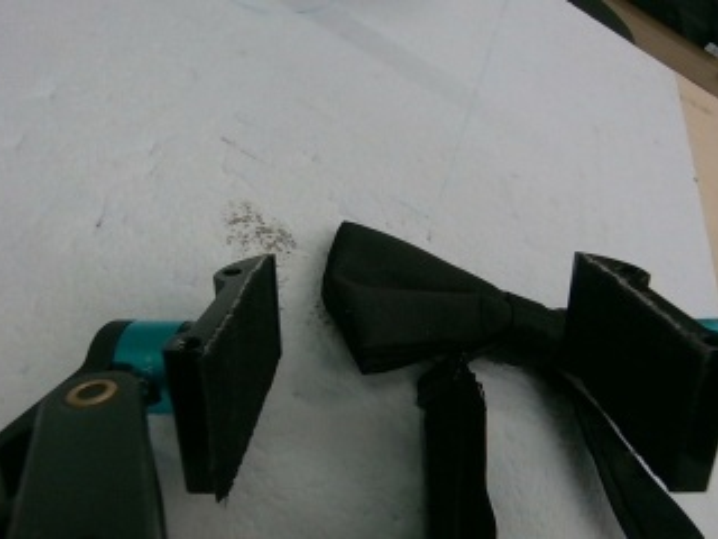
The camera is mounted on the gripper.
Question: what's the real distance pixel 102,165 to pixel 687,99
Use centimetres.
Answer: It's about 40.9 cm.

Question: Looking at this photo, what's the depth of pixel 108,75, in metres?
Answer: Somewhere near 0.139 m.

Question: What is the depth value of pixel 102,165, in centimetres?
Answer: About 12.2 cm.

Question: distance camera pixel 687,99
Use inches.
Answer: I'd estimate 14.3 in.

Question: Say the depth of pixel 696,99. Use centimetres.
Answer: Somewhere near 37.1 cm.

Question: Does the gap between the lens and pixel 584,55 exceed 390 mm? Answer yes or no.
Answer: no

